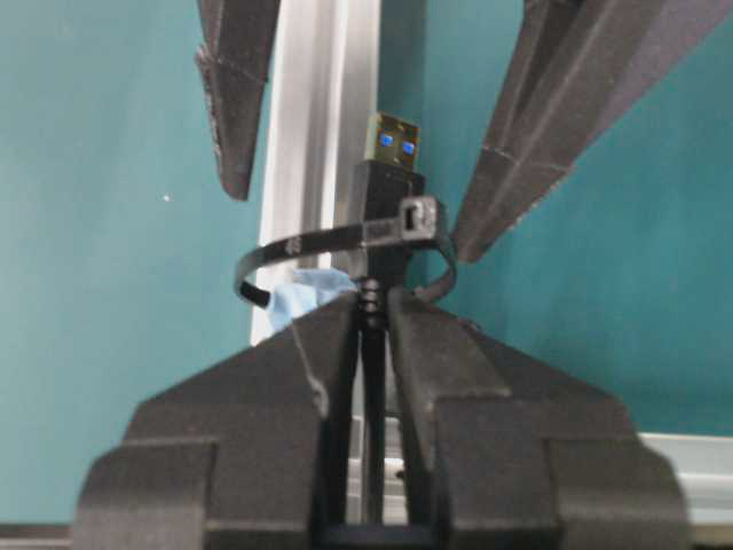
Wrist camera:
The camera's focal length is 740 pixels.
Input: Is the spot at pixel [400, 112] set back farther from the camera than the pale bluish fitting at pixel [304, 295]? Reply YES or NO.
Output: YES.
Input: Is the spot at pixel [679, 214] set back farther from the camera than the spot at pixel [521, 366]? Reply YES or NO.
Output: YES.
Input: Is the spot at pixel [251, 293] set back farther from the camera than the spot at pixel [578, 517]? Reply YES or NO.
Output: YES.
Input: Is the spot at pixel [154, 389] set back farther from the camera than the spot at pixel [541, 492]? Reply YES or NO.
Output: YES.
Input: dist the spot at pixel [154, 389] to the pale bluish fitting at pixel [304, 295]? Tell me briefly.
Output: 0.055 metres or so.
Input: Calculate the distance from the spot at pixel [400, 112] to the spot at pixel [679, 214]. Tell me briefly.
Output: Around 0.100 metres.
